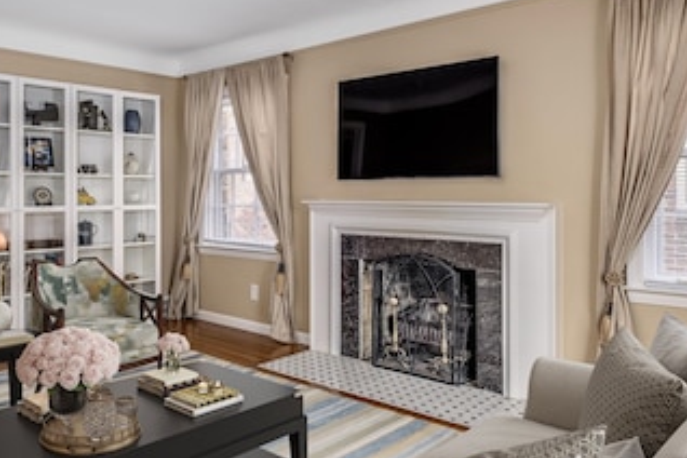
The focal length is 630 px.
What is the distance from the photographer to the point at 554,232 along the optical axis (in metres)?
3.72

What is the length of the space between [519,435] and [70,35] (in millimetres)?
4689

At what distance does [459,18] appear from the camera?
13.3ft

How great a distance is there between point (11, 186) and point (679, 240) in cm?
457

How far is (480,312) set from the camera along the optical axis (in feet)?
13.2

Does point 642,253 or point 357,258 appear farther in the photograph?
point 357,258

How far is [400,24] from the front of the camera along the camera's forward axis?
172 inches

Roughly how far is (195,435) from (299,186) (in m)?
3.00

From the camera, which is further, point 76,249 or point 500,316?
point 76,249

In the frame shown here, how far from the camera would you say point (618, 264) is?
3.45 m

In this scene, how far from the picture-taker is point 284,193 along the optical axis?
510 centimetres

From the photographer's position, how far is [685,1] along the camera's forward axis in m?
3.13

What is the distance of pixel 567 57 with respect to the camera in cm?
361

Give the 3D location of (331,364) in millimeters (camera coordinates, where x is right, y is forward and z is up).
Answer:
(-97, 4511, -947)

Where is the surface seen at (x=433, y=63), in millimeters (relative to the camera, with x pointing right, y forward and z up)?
(599, 4221, 1131)

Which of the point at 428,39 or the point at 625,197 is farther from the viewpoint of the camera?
the point at 428,39

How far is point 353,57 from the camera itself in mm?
4652

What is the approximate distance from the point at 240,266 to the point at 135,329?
73.6 inches

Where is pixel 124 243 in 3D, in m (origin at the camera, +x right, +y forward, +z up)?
(-1.99, 5.56, -0.12)

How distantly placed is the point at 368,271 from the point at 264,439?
7.10 ft

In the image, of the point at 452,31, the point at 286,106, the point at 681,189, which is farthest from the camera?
the point at 286,106

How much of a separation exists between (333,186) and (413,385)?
1.62 m

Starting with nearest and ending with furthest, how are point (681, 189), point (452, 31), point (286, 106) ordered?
point (681, 189), point (452, 31), point (286, 106)
